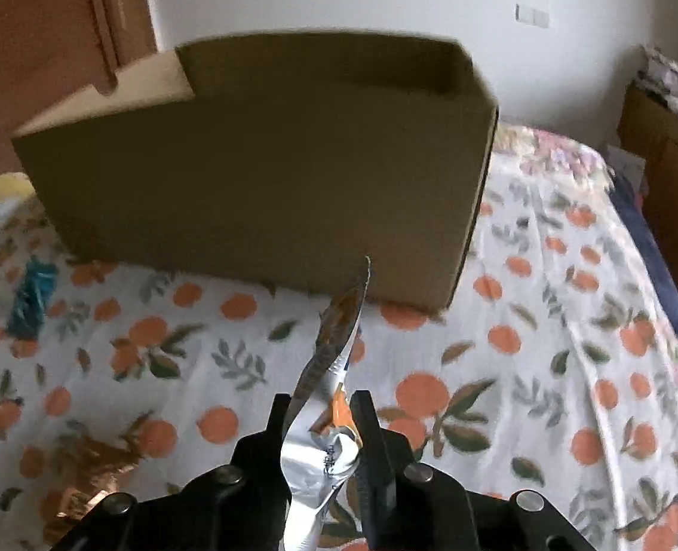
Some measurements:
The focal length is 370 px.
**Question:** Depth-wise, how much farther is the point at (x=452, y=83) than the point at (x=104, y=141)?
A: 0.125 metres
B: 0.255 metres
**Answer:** A

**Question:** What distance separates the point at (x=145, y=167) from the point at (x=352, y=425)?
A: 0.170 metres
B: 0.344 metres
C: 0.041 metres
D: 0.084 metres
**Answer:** A

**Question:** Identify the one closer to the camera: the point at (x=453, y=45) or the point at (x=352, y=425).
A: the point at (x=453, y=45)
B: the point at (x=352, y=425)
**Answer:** B

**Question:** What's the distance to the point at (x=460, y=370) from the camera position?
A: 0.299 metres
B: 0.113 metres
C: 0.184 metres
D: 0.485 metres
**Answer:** C

